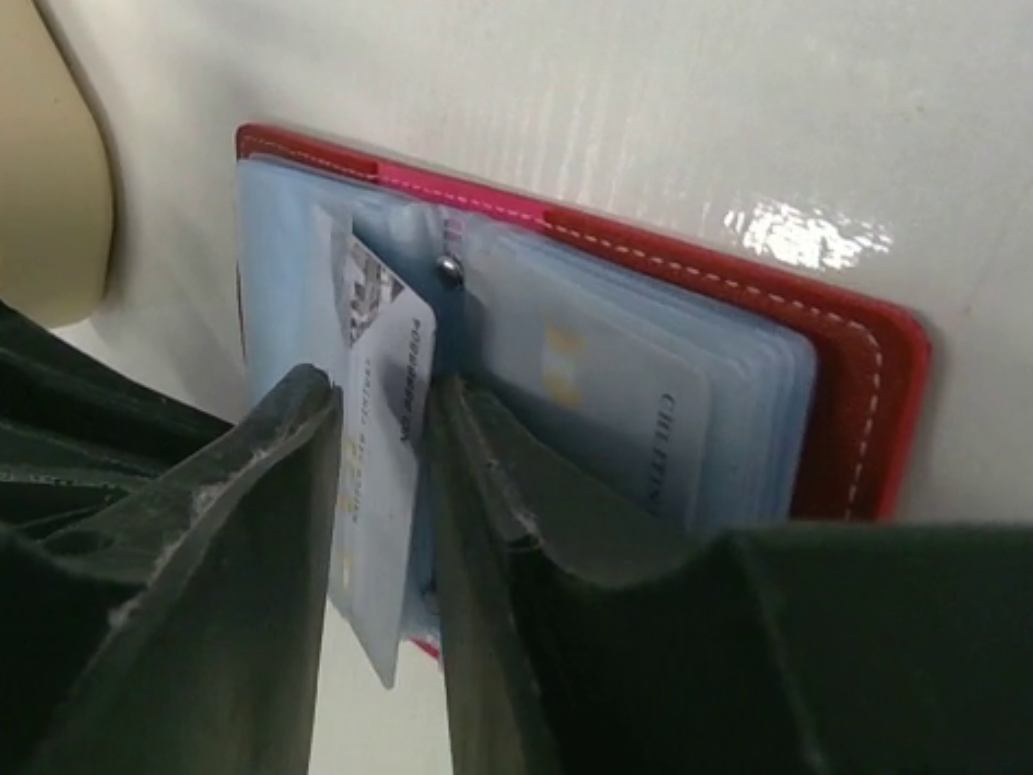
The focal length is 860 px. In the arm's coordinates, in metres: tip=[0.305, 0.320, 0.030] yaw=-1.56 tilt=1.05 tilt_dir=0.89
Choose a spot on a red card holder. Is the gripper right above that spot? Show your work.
Red card holder: at (869, 340)
Going straight down, the gripper lands at: (385, 393)
Error right in the image ≈ 0.071 m
Error up in the image ≈ 0.027 m
Image right, in the arm's axes = (cos(yaw), sin(yaw)) = (cos(-1.56), sin(-1.56)) = (0.011, -1.000)
Image up, in the arm's axes = (-sin(yaw), cos(yaw)) = (1.000, 0.011)
Move = error right × image right + error up × image up = 0.071 × (0.011, -1.000) + 0.027 × (1.000, 0.011) = (0.028, -0.071) m
Target = tip + move = (0.305, 0.320) + (0.028, -0.071) = (0.333, 0.249) m
Length of the move = √(0.028² + (-0.071)²) = 0.076 m
Lined up (within 0.02 m)? 0.076 ≥ 0.02, so no
